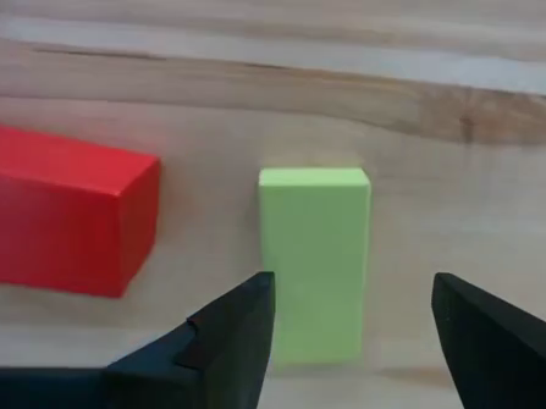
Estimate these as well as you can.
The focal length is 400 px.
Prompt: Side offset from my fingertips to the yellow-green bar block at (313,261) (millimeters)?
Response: Left 13 mm.

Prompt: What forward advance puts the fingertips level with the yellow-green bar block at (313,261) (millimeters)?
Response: 5 mm.

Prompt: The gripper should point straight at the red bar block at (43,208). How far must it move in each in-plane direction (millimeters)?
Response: Left 71 mm / up 30 mm.

